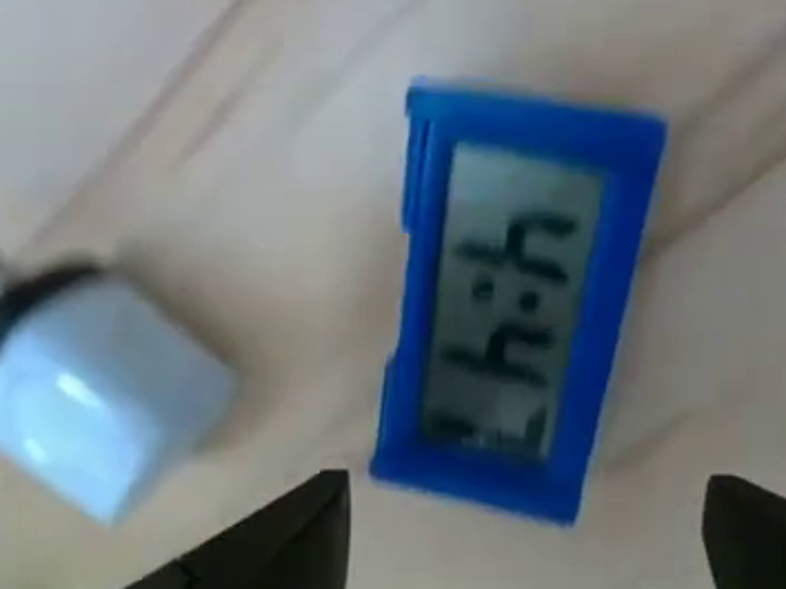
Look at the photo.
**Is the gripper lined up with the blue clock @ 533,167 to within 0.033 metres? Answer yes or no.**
No.

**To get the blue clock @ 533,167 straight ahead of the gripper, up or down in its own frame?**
up

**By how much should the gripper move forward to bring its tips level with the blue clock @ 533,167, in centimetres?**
1.1

